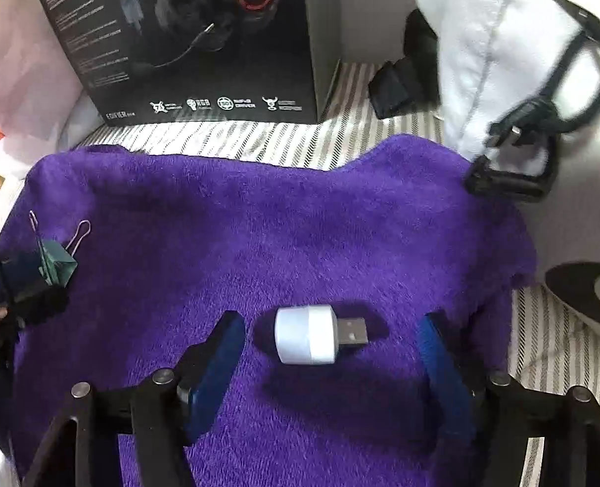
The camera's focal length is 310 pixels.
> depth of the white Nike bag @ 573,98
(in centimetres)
4.9 centimetres
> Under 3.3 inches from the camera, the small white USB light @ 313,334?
No
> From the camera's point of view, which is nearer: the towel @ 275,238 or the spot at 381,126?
The towel @ 275,238
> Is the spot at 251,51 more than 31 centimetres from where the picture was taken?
No
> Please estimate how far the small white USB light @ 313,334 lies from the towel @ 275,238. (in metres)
0.054 metres
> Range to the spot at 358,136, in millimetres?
185 millimetres
